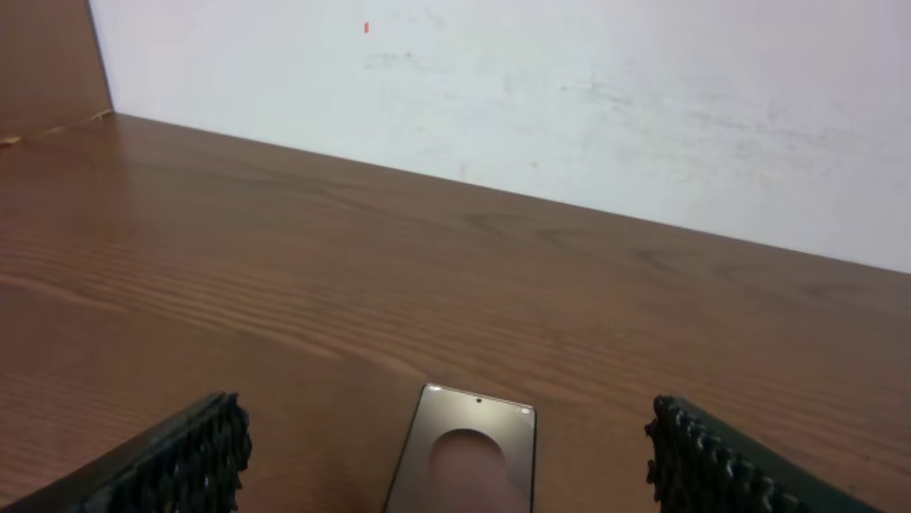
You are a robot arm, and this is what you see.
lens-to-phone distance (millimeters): 272
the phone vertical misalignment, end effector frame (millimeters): down: 156
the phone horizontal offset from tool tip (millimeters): right: 5
